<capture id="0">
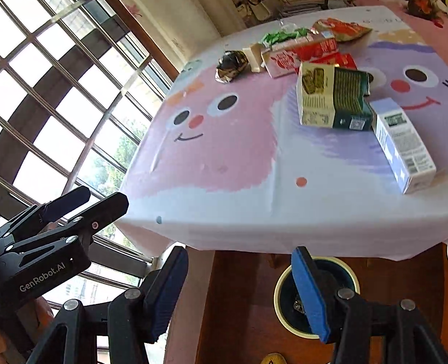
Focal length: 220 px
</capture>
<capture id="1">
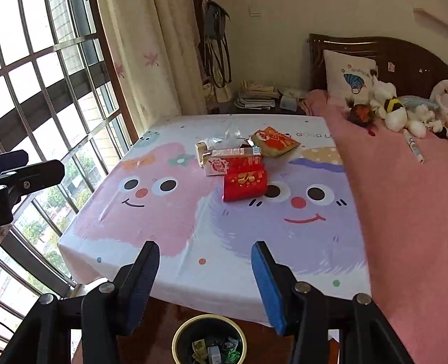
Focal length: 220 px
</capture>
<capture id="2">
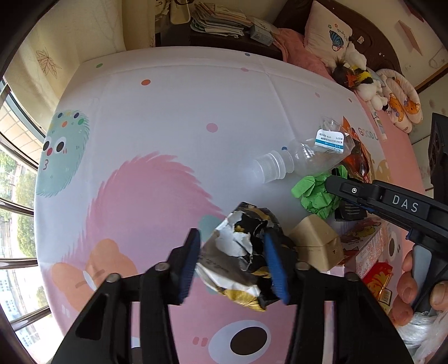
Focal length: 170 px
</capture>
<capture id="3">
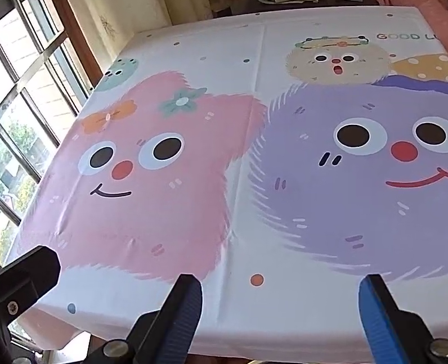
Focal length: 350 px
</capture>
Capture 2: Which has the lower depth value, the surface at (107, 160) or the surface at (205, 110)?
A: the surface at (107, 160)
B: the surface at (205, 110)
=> A
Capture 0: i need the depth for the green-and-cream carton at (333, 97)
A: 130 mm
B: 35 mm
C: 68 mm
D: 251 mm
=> D
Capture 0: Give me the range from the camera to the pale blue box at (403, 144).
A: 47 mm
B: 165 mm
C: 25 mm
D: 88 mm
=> B
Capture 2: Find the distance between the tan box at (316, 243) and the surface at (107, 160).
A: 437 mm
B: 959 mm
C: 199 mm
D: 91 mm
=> C
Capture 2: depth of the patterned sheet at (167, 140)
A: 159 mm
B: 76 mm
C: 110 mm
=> A
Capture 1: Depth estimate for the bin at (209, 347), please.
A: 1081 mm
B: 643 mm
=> B
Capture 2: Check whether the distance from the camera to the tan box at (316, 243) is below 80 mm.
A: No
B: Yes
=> A
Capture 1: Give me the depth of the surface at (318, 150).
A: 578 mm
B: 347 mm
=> A
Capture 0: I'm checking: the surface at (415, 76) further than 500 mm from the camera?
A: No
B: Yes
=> A
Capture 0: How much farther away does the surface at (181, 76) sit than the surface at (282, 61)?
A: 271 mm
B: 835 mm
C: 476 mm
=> A
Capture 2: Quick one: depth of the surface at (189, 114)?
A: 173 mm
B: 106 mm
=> A
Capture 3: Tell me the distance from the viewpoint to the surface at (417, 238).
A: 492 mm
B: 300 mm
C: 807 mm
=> B
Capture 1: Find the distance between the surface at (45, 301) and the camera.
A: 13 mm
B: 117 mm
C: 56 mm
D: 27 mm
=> C
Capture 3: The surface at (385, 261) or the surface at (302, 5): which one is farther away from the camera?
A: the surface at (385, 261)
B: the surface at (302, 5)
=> B
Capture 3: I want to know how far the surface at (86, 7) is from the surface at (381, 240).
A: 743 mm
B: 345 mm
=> A
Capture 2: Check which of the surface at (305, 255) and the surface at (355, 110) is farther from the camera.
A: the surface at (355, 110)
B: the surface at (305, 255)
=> A
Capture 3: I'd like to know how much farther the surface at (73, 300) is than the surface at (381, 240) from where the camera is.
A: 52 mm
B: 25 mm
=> A
